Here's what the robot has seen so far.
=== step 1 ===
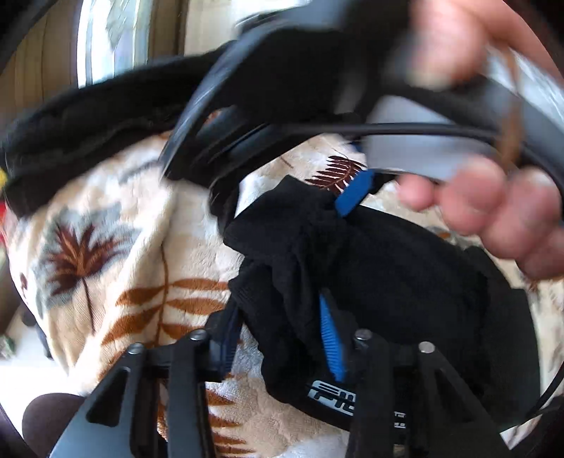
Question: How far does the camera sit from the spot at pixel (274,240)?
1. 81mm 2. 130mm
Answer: 2

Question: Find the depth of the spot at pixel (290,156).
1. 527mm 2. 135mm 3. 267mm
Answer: 3

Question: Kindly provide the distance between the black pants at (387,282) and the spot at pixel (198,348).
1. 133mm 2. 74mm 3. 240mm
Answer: 1

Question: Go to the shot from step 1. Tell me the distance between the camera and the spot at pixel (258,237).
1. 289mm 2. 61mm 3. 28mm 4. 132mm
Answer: 4

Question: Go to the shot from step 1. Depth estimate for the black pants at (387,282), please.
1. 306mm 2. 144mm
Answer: 2

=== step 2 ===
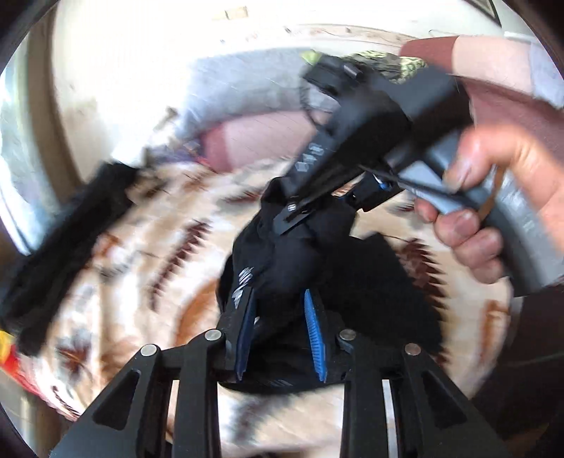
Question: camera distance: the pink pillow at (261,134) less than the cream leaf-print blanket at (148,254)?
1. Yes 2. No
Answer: 2

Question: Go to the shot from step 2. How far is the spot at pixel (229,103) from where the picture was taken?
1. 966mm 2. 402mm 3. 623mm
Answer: 3

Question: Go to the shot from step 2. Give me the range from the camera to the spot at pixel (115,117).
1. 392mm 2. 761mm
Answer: 2

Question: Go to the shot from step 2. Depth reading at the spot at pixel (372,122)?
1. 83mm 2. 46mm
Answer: 1

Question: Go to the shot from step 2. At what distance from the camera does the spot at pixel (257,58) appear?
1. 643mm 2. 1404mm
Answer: 1

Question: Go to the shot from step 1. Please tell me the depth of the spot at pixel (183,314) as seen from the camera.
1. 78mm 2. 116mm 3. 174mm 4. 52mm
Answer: 2

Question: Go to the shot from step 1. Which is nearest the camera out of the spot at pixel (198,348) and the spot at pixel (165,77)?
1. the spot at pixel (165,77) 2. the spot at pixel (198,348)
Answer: 2

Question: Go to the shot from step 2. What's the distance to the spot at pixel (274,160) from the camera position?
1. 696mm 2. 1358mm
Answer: 1

